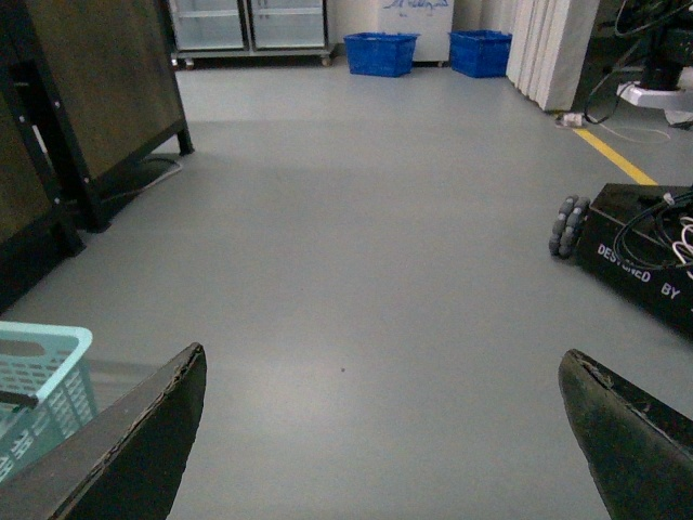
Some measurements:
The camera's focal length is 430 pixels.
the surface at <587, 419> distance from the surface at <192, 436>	8 cm.
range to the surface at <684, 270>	79 cm.
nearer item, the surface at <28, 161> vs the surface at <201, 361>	The surface at <201, 361>.
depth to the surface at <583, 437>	9 cm.
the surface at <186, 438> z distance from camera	9 cm.
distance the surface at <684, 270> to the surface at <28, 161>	143 cm.
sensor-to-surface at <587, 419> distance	9 cm.
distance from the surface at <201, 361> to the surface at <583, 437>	8 cm.
